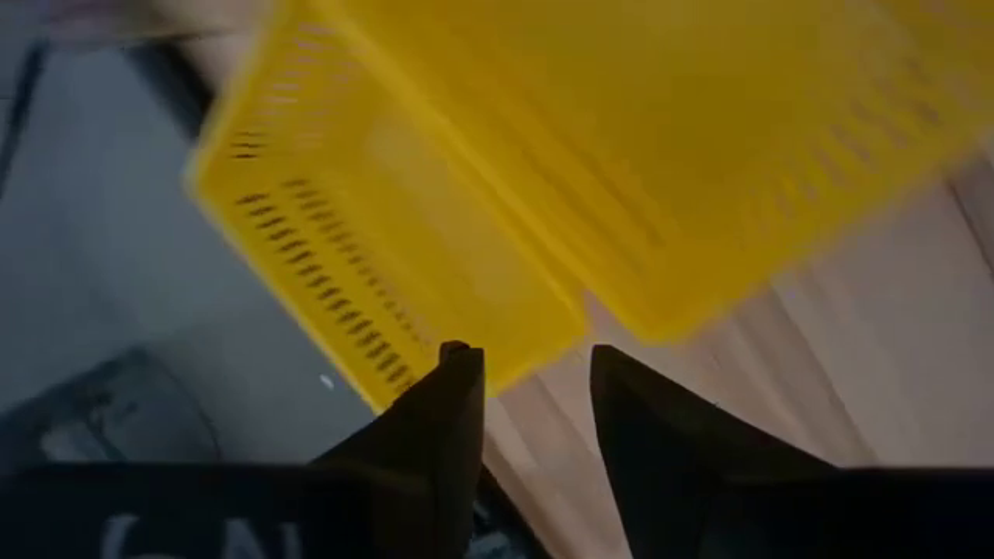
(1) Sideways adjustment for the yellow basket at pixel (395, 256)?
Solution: left 6 cm
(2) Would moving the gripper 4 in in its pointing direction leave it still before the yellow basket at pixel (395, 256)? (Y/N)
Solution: Y
